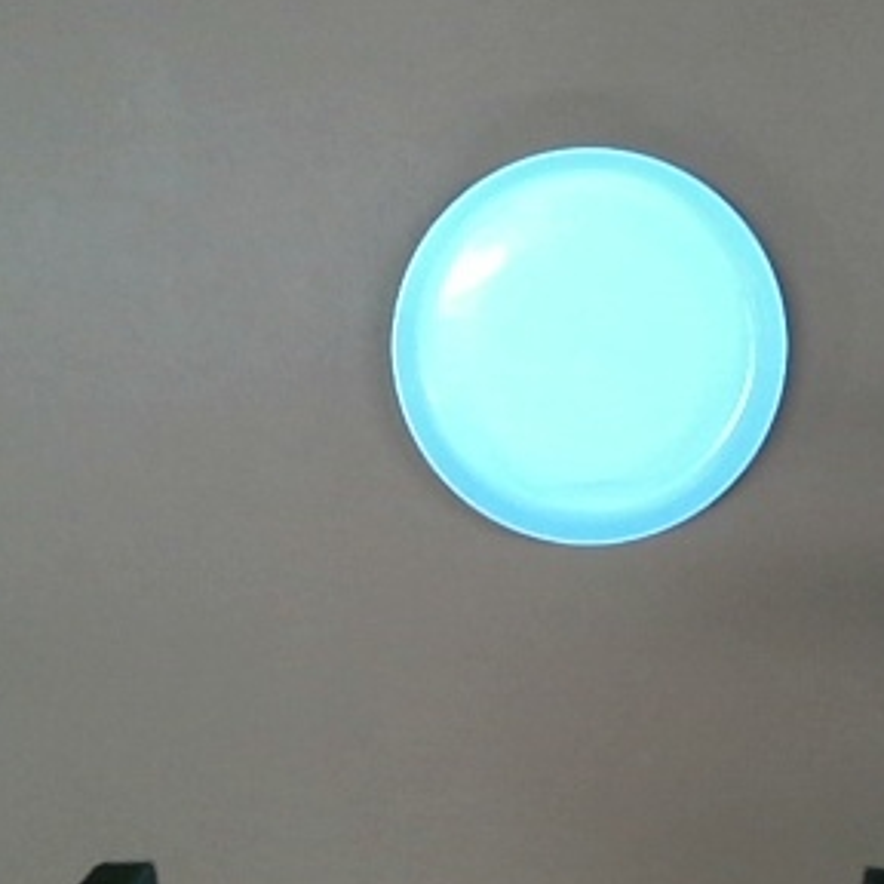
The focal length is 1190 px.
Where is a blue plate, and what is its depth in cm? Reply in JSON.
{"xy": [590, 311], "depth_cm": 57.2}
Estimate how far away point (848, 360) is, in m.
0.58
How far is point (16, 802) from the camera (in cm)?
62.1
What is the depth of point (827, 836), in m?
0.61
